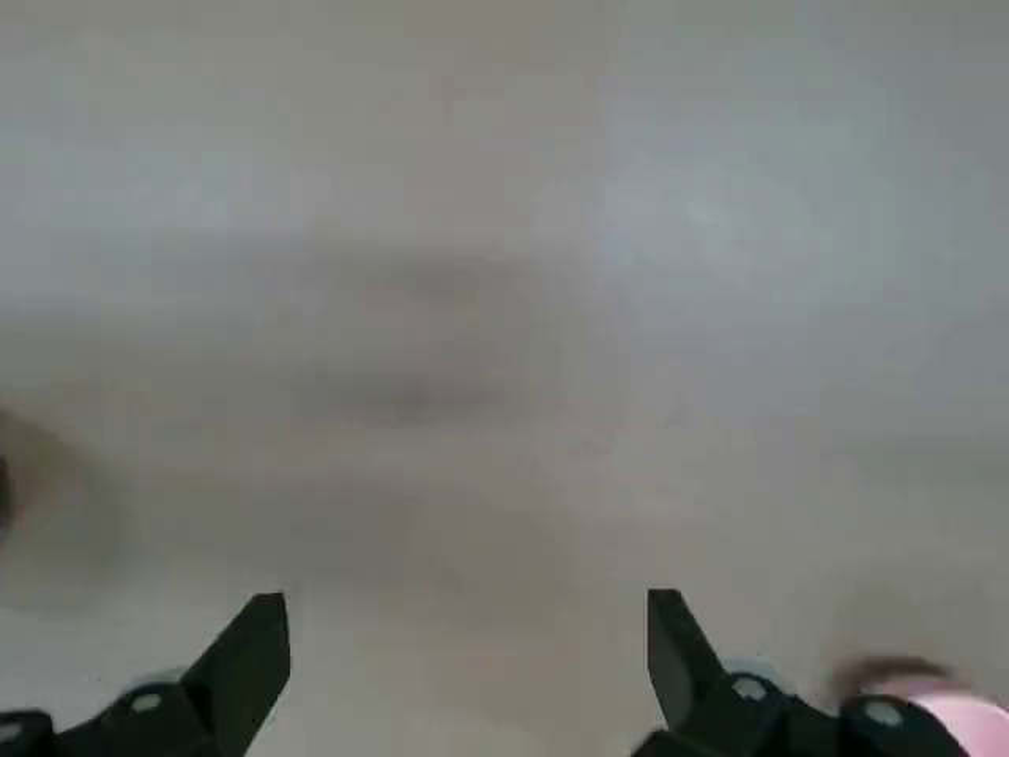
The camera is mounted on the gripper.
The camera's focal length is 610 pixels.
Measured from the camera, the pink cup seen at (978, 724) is 0.46 metres away.
